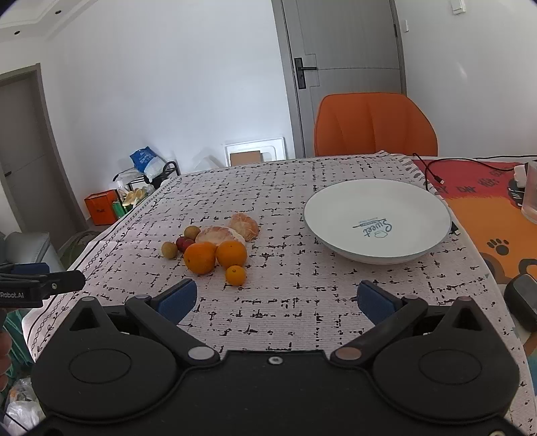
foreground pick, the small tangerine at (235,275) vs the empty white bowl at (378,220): The small tangerine.
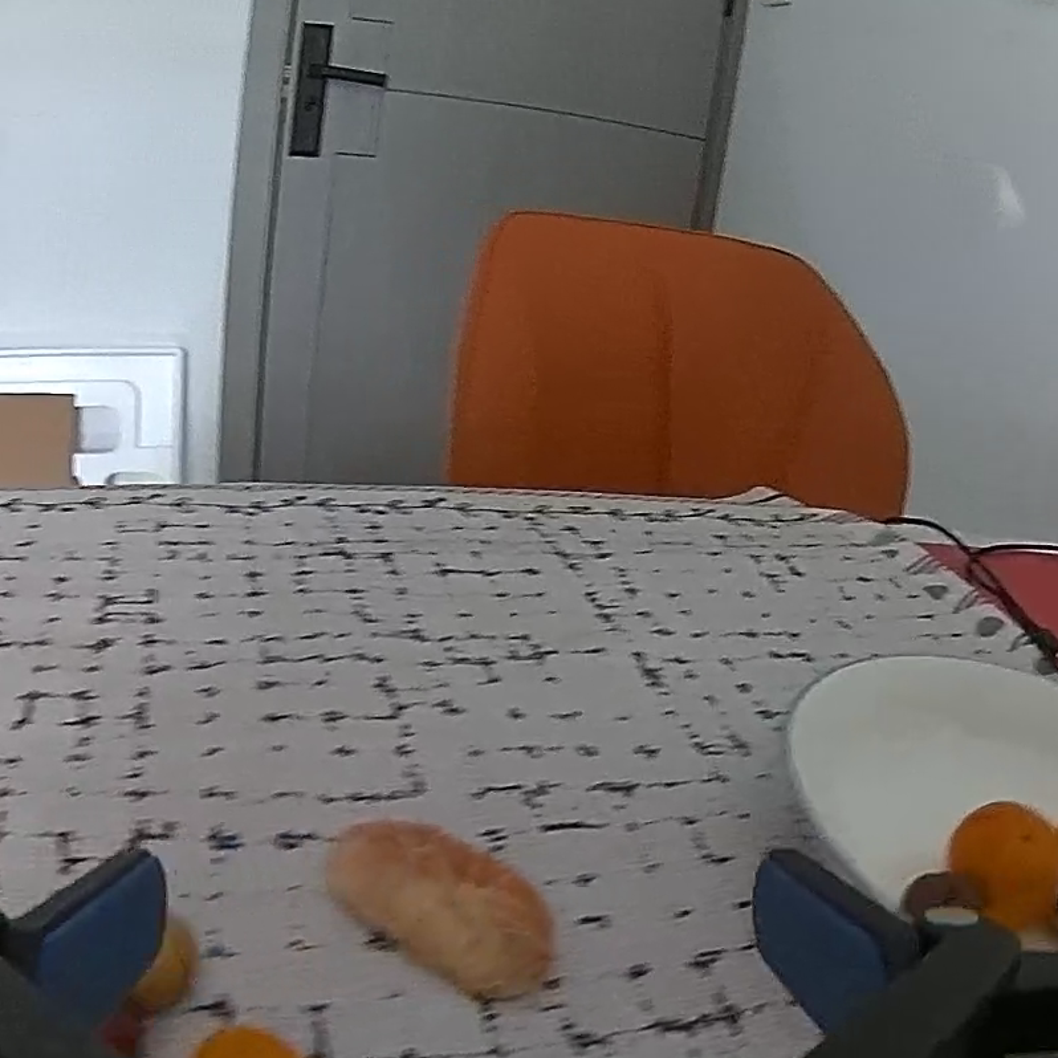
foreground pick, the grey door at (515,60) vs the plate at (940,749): The plate.
